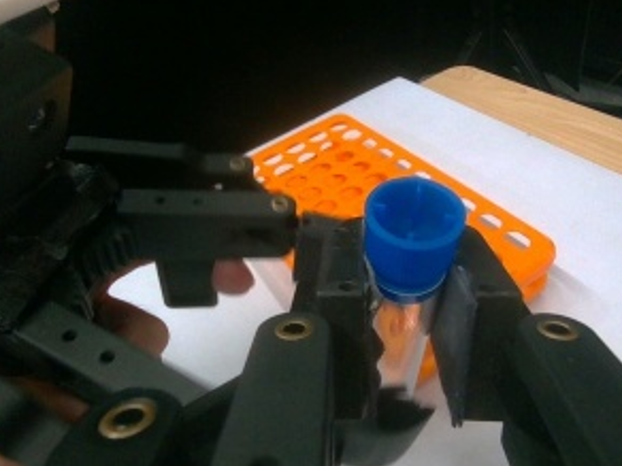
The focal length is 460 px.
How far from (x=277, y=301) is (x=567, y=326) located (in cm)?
28.6

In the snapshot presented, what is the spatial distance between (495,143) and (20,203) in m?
0.385

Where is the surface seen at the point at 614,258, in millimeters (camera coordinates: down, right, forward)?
(17, 203, 291)

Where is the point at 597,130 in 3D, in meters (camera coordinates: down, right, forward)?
(-0.099, 0.276, 0.420)

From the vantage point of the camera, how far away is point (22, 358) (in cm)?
10.6

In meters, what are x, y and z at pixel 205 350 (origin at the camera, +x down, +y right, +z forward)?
(0.081, -0.071, 0.326)

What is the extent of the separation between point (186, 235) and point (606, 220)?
30.5cm

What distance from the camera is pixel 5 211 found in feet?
0.405

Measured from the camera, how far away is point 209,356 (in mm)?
321

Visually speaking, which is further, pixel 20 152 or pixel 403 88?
pixel 403 88

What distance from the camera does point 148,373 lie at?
0.087 metres

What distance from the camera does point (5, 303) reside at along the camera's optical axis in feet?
0.345

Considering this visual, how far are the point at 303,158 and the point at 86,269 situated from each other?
0.276 metres

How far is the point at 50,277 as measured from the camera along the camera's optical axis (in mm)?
117

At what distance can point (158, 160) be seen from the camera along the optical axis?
0.144m

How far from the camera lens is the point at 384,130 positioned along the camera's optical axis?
476 millimetres

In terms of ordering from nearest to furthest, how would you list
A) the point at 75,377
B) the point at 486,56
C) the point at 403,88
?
1. the point at 75,377
2. the point at 403,88
3. the point at 486,56

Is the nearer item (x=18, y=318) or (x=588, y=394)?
(x=588, y=394)

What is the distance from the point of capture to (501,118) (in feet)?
1.561

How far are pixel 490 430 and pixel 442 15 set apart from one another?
4.653ft

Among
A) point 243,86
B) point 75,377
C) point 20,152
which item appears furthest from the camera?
point 243,86

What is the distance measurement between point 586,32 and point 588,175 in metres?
1.207

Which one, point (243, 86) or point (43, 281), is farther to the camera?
point (243, 86)
